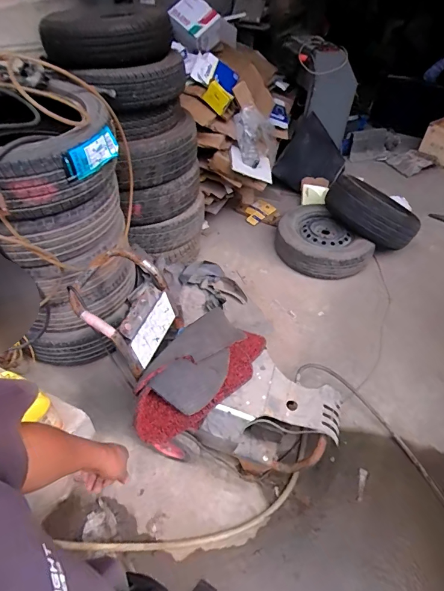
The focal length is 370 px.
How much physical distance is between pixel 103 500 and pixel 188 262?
128.4 centimetres

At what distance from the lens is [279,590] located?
1.28m

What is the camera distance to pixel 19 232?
1238 millimetres

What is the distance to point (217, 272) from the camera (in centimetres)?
205.8

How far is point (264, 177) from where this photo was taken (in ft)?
7.22

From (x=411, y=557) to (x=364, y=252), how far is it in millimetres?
1464

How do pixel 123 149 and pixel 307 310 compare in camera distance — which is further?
pixel 307 310

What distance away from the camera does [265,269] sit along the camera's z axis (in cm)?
228.0

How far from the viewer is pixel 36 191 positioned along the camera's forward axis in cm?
113.9

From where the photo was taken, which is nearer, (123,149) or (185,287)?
(123,149)

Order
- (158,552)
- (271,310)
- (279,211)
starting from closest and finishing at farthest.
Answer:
(158,552)
(271,310)
(279,211)

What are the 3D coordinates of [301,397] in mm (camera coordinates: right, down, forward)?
(294, 382, 1383)

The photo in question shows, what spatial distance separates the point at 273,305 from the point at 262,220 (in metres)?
0.73

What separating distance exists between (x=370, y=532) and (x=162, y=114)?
6.165 ft

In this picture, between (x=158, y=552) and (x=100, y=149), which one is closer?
(x=100, y=149)

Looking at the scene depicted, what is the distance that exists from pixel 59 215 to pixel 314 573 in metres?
1.53

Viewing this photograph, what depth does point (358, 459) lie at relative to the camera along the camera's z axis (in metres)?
1.56

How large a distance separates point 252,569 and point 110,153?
151.6 cm

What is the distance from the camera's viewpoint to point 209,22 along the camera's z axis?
6.708ft

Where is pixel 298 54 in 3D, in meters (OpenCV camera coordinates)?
(0.493, -1.550, 2.390)

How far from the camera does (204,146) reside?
2047 mm

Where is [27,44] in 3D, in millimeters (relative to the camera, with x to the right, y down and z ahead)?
(-738, -952, 1408)

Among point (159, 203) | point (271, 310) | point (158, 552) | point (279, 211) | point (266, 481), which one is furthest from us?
point (279, 211)
